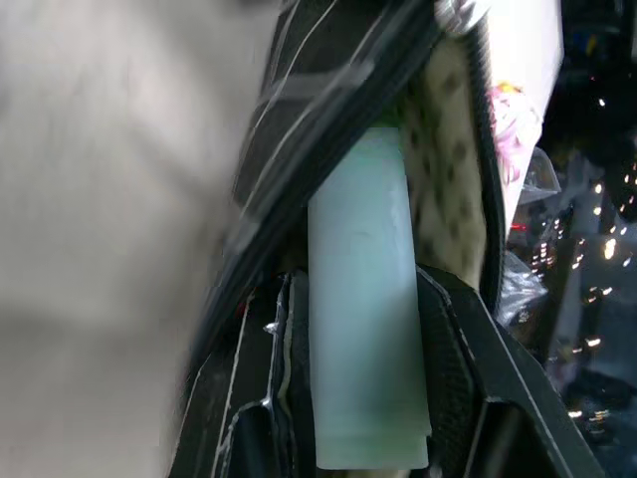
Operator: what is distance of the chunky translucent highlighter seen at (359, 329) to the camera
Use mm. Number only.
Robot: 78
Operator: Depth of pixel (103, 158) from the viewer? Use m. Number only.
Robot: 0.139
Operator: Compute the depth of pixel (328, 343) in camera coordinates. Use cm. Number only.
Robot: 7.8
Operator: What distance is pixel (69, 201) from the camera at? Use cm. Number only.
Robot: 13.0
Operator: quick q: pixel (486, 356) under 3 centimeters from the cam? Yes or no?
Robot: No.
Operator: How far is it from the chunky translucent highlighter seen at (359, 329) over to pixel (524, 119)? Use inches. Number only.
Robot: 14.6
